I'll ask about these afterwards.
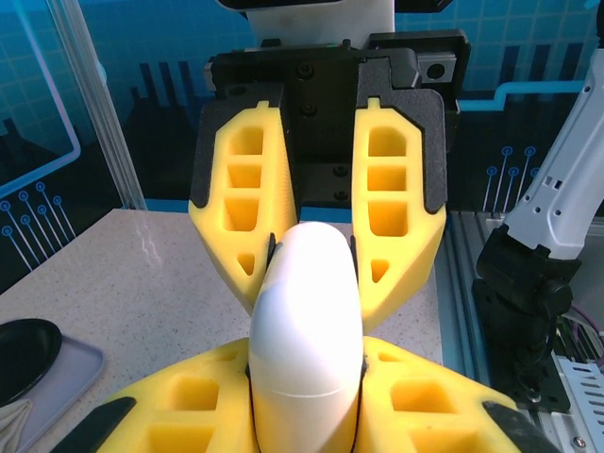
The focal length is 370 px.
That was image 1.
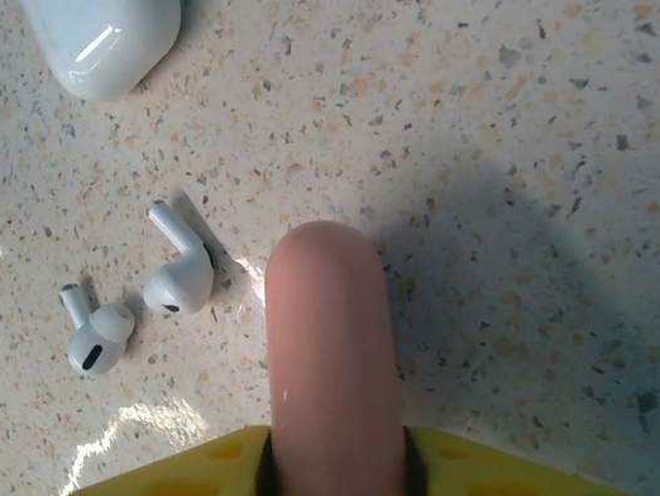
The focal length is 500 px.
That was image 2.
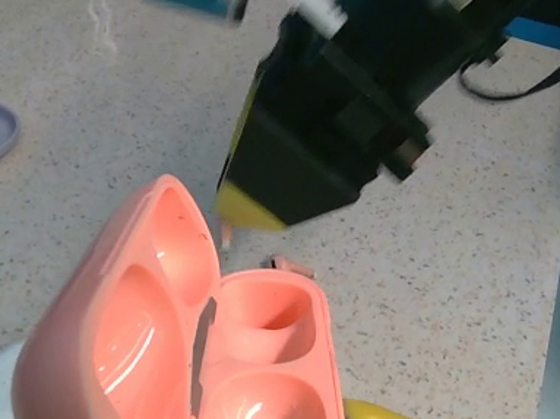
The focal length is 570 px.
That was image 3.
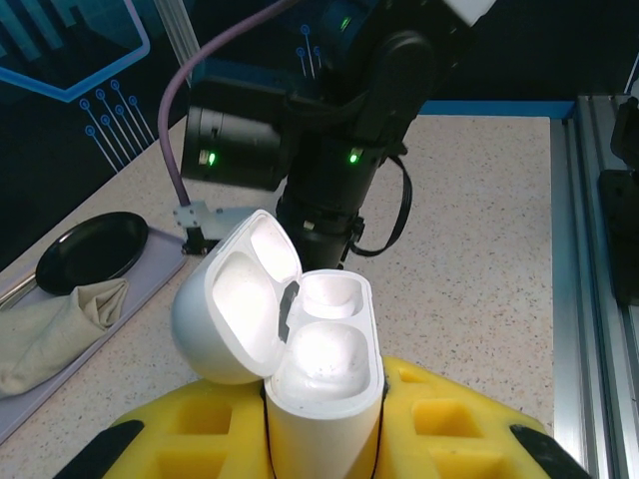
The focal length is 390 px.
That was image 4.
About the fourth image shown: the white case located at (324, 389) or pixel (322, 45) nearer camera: the white case located at (324, 389)
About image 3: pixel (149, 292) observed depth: 72 millimeters
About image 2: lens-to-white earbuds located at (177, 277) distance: 128 millimeters
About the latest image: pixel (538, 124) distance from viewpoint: 573 millimeters
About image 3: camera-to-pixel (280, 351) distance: 88 millimeters
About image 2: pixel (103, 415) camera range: 164 millimeters
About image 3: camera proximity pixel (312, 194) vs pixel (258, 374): pixel (258, 374)
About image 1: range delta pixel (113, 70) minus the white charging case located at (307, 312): 674 millimeters
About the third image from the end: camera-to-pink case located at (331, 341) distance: 77 millimeters
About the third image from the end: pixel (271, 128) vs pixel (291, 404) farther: pixel (271, 128)
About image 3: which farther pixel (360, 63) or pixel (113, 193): pixel (113, 193)
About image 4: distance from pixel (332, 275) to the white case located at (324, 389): 39 millimeters
